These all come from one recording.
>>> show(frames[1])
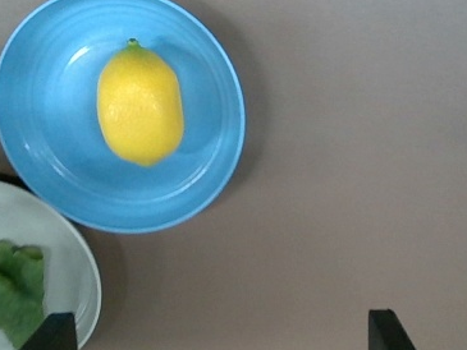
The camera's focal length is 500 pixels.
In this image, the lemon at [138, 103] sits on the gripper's left.
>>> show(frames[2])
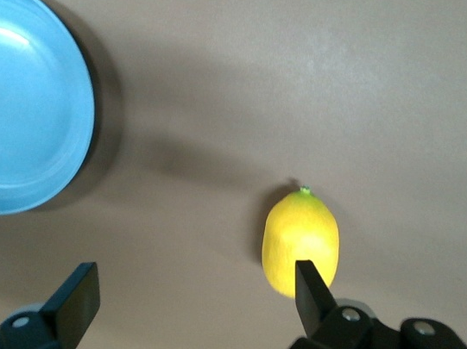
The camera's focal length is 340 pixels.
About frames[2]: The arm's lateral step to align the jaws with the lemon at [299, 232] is 7.2cm to the right.
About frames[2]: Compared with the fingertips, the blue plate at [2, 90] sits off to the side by 17.5cm to the left.
